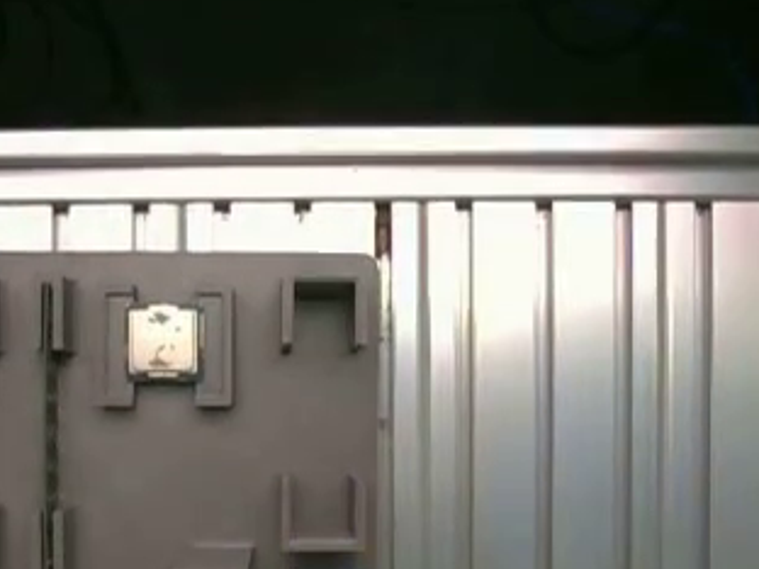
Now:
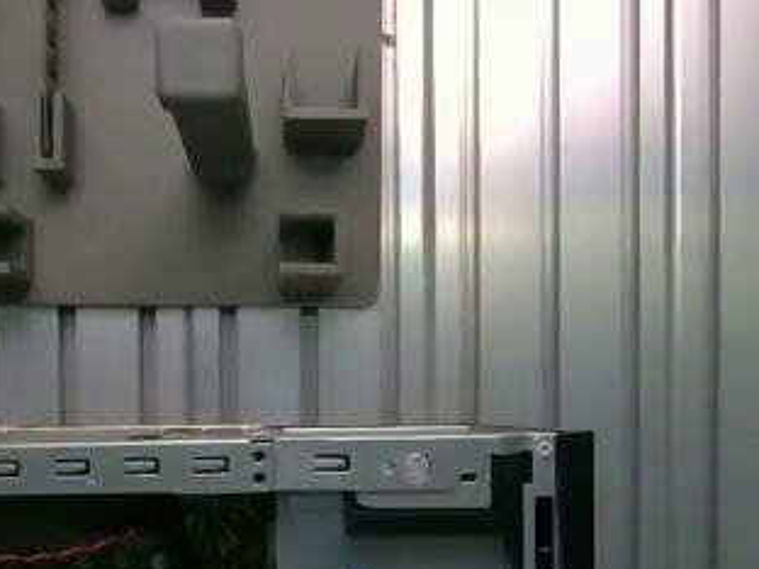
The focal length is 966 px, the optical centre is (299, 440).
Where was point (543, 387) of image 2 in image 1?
out of view
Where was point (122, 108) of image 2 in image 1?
[121, 506]
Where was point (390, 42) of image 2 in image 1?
[386, 426]
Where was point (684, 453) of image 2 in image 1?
out of view
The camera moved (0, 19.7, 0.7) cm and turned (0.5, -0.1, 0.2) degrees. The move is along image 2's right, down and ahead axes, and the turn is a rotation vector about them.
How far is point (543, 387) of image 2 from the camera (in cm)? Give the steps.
In image 1: out of view, so can't triangulate
Estimated depth ≈ 47.7 cm
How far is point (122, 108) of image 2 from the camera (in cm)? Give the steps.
In image 1: (121, 506)
Lens distortion: small
Without the rotation = (121, 506) rotated by (-0.5, 0.1, -0.2) degrees = (123, 515)
Shift in y = 515 - 108 = 407 px
Pixels from centre = 515 - 440 = 75 px
Depth = (focal length * move down - pixels from centre * move ahead) / shift = (966 * 19.7 - 75 * 0.7) / 407 = (19030.2 - 52.5) / 407 = 18977.7 / 407 = 46.6 cm
